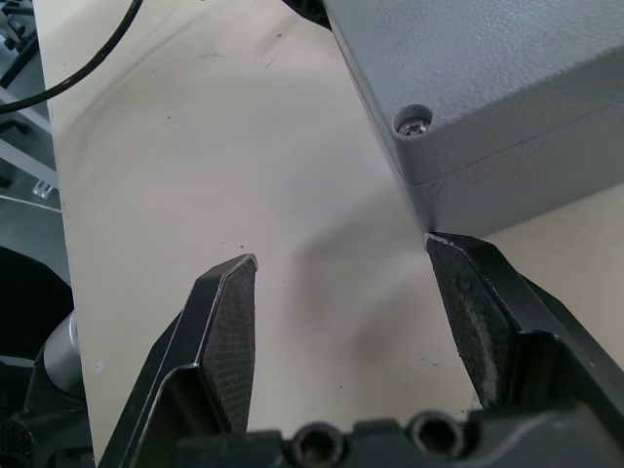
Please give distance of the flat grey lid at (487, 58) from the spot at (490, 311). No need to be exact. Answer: 5 centimeters
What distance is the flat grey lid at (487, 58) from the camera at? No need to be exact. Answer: 7 centimeters
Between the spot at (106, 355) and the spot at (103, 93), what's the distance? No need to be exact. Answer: 18 centimeters
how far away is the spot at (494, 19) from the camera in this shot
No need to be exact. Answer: 8 centimeters
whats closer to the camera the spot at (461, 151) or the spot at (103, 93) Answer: the spot at (461, 151)
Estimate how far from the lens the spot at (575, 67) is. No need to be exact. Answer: 7 centimeters
